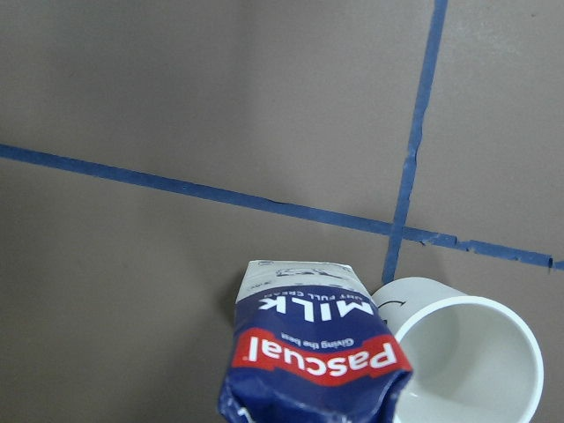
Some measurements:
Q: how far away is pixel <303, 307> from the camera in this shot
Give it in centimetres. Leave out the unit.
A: 19.3
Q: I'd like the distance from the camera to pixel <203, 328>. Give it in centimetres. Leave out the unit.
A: 31.1
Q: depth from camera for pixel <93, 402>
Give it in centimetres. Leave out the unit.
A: 30.8
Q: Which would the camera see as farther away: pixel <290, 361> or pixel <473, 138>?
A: pixel <473, 138>
